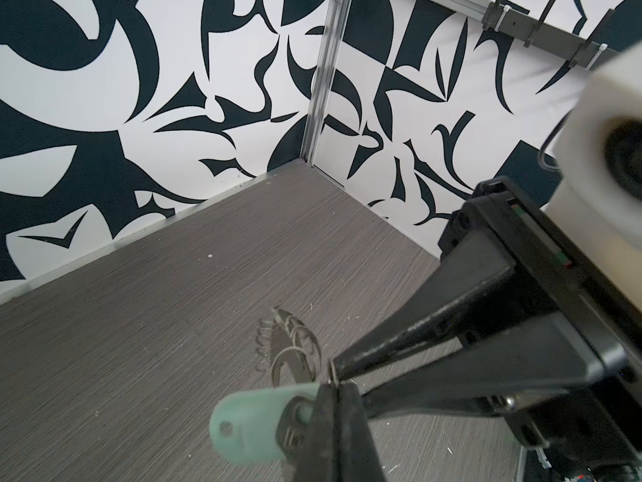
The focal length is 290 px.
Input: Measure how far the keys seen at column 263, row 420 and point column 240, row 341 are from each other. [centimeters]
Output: 39.7
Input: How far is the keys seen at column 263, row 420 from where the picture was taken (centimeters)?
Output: 10.5
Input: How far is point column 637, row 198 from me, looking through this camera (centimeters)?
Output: 6.5
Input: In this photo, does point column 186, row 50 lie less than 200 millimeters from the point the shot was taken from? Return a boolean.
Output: False
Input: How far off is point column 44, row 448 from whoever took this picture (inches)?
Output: 13.8
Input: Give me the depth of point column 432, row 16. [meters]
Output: 0.567
